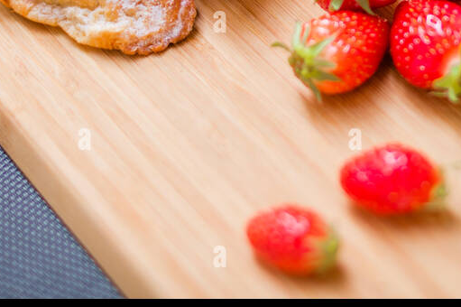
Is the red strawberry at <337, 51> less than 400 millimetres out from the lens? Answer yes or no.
No

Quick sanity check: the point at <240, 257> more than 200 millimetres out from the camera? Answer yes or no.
Yes

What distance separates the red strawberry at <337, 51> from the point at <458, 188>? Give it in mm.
Roughly 61 millimetres

